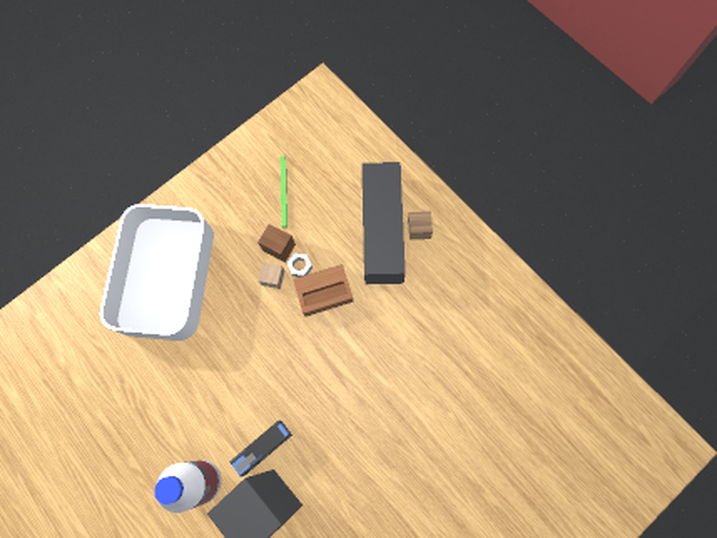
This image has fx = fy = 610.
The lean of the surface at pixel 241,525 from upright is 90°.
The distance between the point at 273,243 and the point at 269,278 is 5.2 cm.
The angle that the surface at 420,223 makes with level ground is 1°.
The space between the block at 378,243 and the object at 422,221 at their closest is 1.1 cm.
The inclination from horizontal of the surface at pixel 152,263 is 0°.
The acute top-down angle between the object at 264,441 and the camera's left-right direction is 40°.
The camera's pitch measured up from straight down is 15°.
